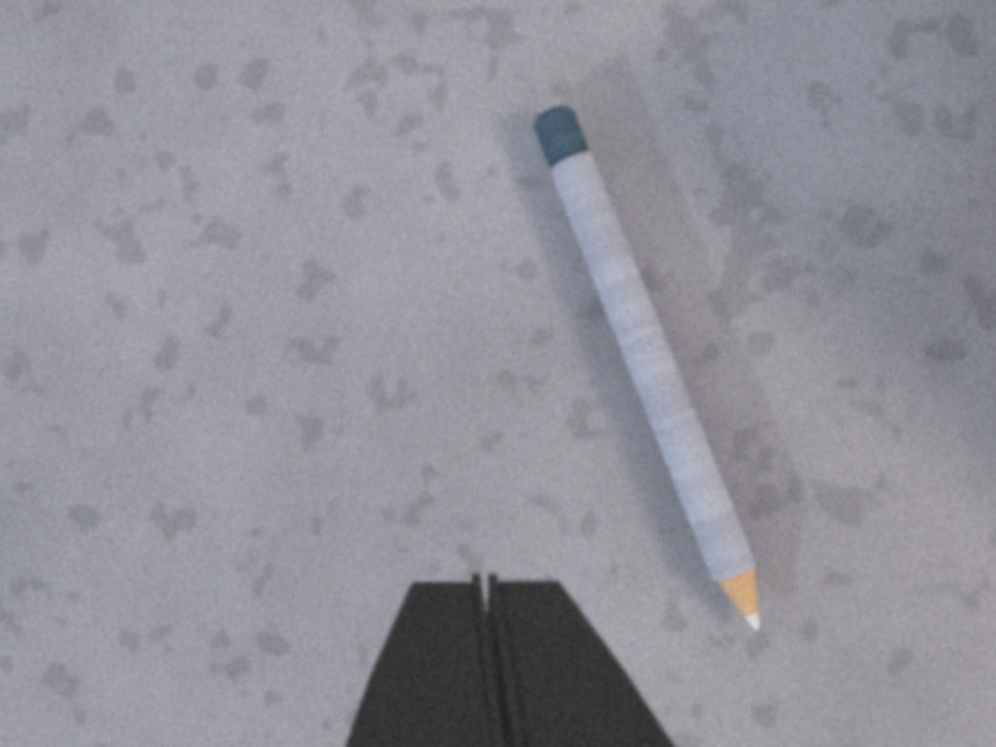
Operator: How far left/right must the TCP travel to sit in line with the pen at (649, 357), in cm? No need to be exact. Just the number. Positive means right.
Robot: 3
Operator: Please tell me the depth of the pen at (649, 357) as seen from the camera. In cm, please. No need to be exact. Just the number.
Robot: 17
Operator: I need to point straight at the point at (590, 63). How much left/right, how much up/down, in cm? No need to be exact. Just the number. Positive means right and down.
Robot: [2, -4]
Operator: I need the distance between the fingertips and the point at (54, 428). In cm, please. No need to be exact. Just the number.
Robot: 12
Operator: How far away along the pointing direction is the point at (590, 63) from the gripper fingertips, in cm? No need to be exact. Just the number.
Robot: 10
